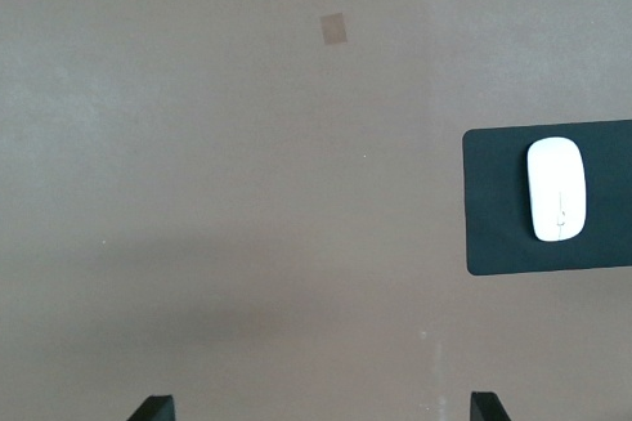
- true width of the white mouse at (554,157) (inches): 2.3
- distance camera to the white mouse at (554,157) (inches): 20.8
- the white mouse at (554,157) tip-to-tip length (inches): 4.4
